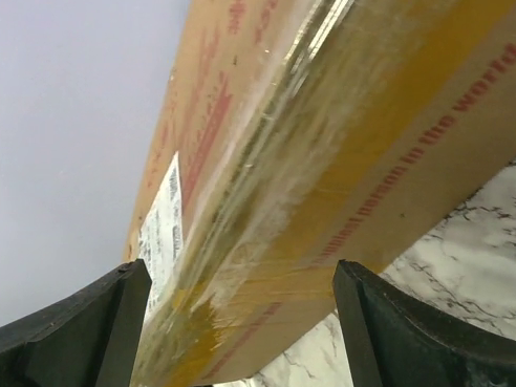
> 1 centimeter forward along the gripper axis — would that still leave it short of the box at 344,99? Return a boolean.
true
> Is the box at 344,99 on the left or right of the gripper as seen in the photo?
right
